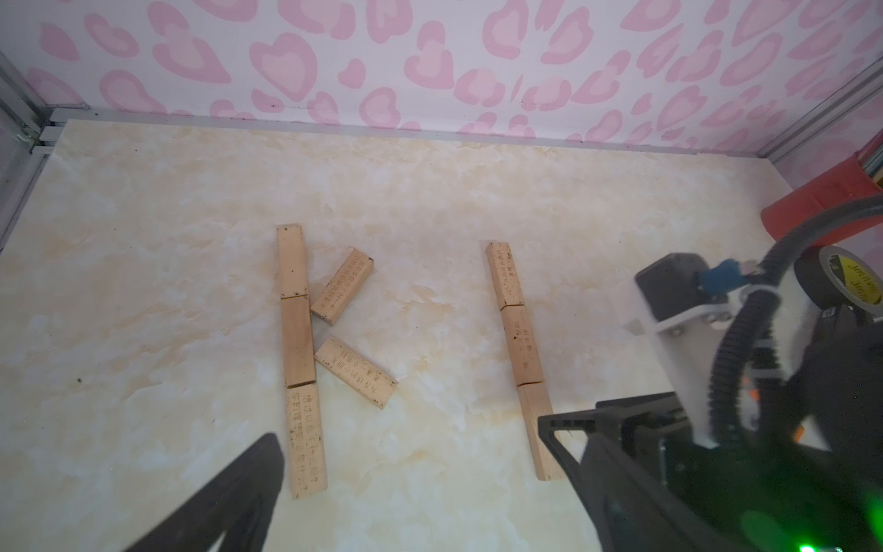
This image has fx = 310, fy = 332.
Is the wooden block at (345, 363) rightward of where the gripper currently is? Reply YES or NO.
NO.
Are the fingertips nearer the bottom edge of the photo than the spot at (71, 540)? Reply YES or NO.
NO.
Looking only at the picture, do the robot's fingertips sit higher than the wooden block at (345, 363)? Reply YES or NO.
NO.
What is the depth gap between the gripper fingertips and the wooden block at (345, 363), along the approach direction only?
Roughly 150mm.
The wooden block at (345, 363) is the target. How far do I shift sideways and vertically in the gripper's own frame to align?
Left: 77mm, down: 102mm.
